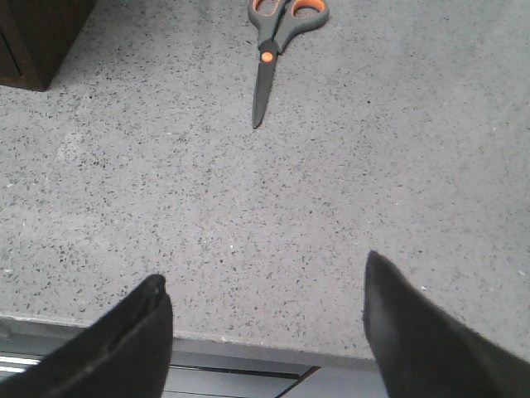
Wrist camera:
Project the fingertip-to-scissors vector onto the approach axis: how long is it, in cm? A rough figure will do. Number only. Answer: 33
Camera frame question: should the TCP go up or down to point at the scissors? Answer: up
Work out how far left or right the scissors is from the claw. In cm, please. A rough figure will do. Number only. Use signs: + is right. Answer: +1
